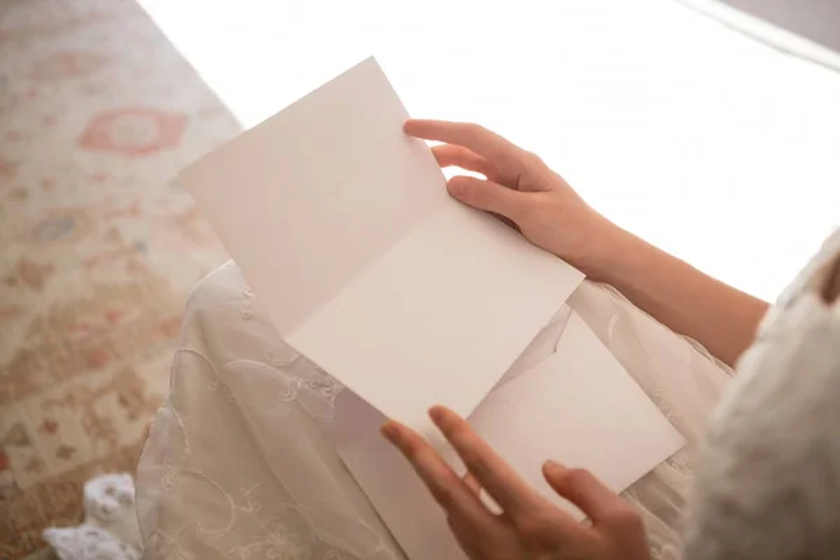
1. Report the depth value at the folded paper card near (x=375, y=252).
0.619 meters
2. Give the depth of the spot at pixel (x=354, y=245) relative to the camera.
0.612 meters
3. Work out how far the spot at pixel (x=310, y=226) is from the camera's viewpoint.
0.601 meters
4. What's the depth of the spot at pixel (x=573, y=340) in this frame?
0.643 meters
5. I need to know: is the spot at pixel (x=583, y=242) over 0.5 meters from the camera?
yep
6. Give the 3D distance separating the folded paper card near (x=375, y=252) and the spot at pixel (x=583, y=242).
0.154 meters
